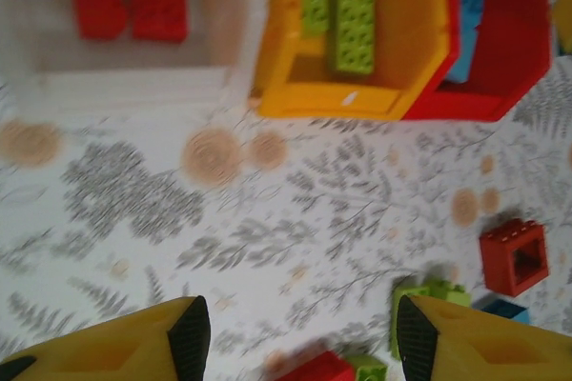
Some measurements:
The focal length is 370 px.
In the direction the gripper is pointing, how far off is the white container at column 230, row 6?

16.0cm

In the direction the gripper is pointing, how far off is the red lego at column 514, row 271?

24.2cm

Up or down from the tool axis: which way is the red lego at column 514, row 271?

Down

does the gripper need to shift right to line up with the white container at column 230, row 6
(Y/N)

N

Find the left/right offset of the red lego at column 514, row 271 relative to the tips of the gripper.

Right: 23.1cm

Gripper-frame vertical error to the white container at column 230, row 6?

Up: 6.8cm

